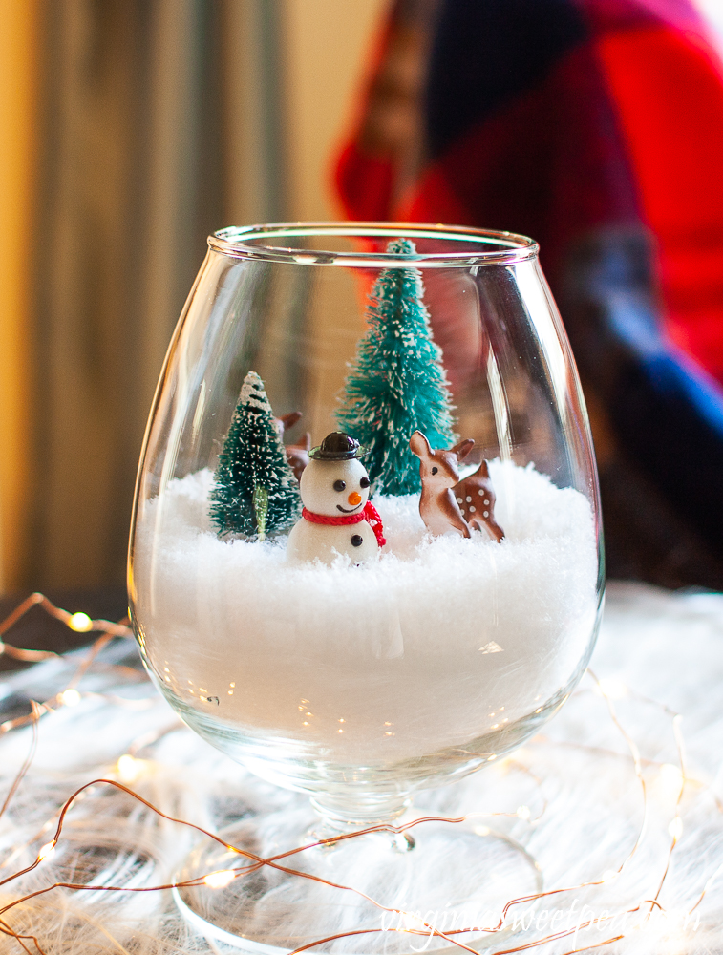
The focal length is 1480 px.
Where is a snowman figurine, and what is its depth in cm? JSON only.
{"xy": [335, 506], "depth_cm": 28.9}
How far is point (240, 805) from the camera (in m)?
0.370
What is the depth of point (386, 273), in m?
0.288
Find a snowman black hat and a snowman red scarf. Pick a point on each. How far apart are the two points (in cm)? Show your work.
Snowman black hat: at (337, 448), depth: about 29.5 cm
Snowman red scarf: at (351, 519), depth: about 29.1 cm
Offset across the image: about 1.4 cm
Depth offset = 29.5 - 29.1 = 0.4 cm
Straight-line distance = sqrt(offset across the image^2 + depth offset^2) = sqrt(1.4^2 + 0.4^2) = 1.5 cm
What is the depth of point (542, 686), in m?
0.312
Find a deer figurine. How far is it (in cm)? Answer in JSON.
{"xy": [440, 484], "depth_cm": 29.7}
